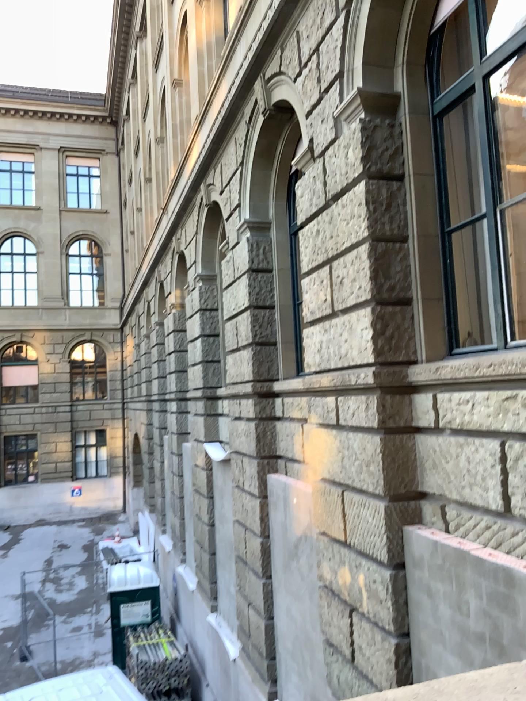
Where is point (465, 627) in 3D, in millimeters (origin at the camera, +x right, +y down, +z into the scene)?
(1274, 1776, 3650)

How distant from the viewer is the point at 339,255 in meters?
4.89

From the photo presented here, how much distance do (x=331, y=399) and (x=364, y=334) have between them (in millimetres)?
624

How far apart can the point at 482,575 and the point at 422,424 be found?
120cm

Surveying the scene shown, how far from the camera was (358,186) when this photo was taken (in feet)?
15.7

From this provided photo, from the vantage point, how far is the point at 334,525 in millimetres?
4930

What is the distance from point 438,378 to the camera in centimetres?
425

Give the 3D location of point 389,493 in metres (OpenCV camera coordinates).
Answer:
(0.99, 1.17, 4.56)

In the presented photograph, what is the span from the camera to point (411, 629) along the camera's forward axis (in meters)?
4.34

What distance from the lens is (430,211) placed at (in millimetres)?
4734

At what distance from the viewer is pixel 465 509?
3.93m

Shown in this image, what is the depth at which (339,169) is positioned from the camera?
493 centimetres

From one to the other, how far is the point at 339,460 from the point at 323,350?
36.7 inches

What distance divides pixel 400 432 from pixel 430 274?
4.22 feet

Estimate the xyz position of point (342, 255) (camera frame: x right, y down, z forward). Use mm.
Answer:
(673, -737, 4879)

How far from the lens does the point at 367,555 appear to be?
15.6 ft
